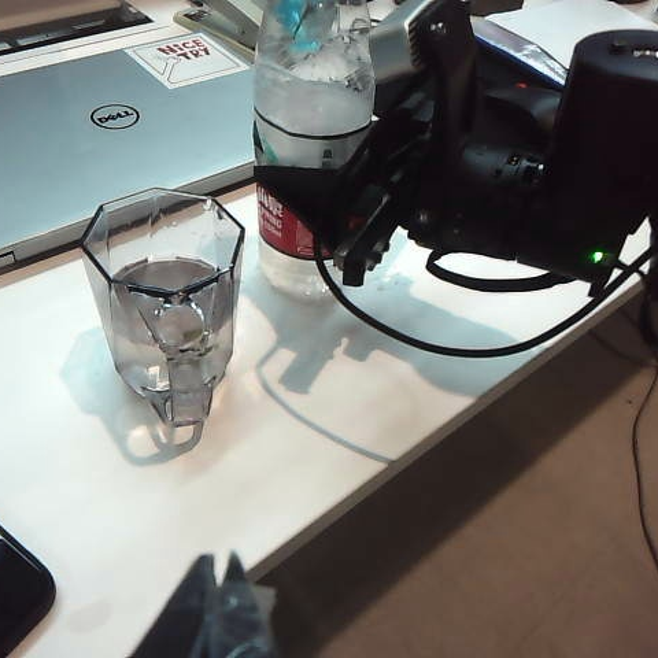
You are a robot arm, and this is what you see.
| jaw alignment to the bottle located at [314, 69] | 24 millimetres right / 43 millimetres up |
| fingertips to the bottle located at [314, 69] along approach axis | 270 millimetres |
